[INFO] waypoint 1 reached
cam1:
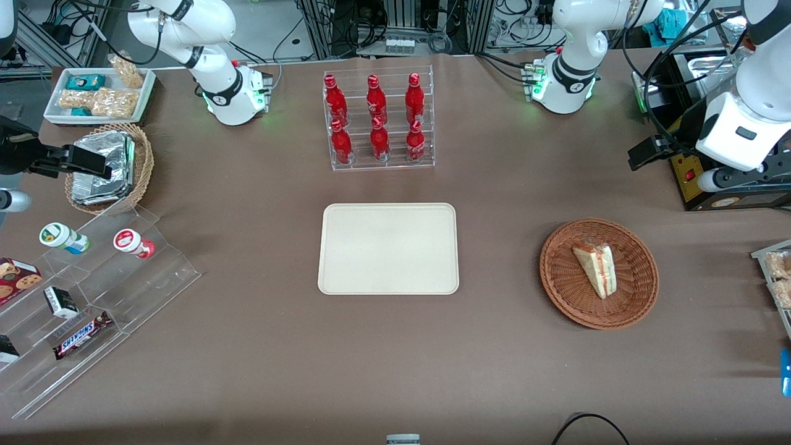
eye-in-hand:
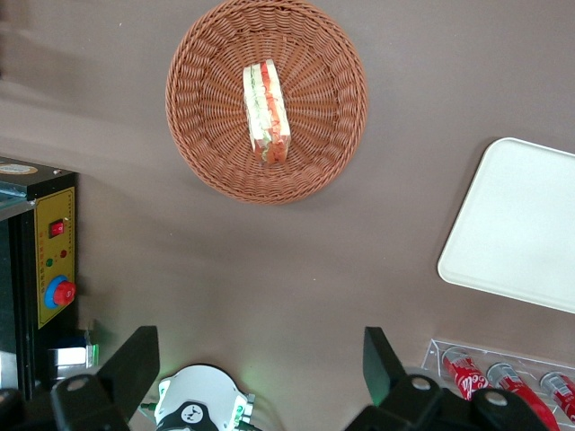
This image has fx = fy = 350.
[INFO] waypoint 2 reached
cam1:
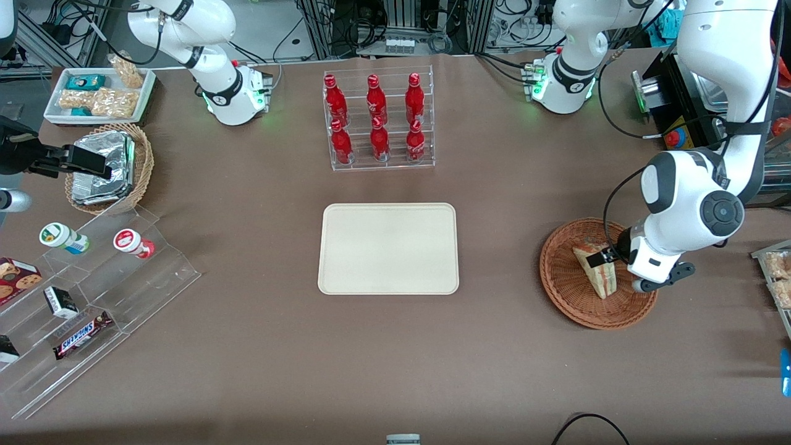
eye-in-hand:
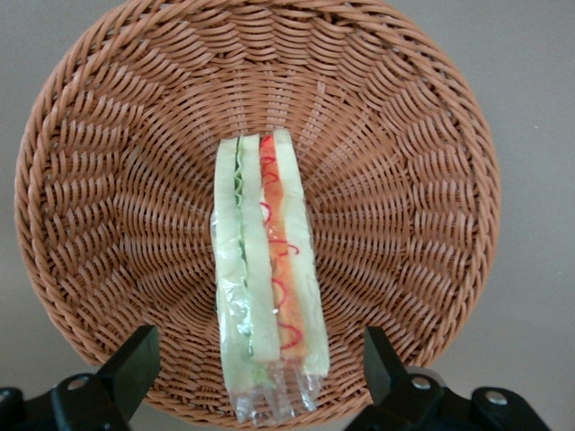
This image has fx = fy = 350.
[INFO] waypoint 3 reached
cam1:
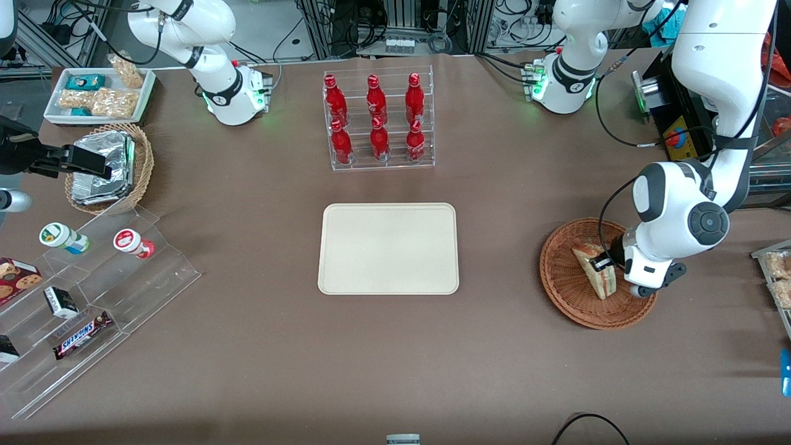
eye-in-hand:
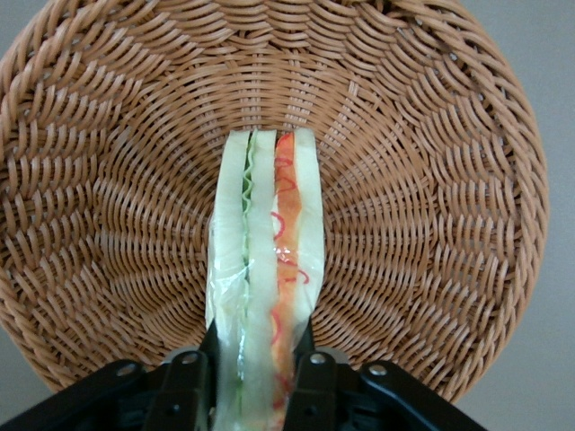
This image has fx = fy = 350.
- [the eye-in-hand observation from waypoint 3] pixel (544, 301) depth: 9.7 inches
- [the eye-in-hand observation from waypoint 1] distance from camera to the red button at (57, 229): 22.7 inches
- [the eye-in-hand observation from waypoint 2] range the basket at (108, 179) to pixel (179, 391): 6.3 inches
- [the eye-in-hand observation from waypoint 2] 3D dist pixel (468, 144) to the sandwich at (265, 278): 5.5 inches
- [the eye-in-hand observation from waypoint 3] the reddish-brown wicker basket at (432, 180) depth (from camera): 8.3 inches
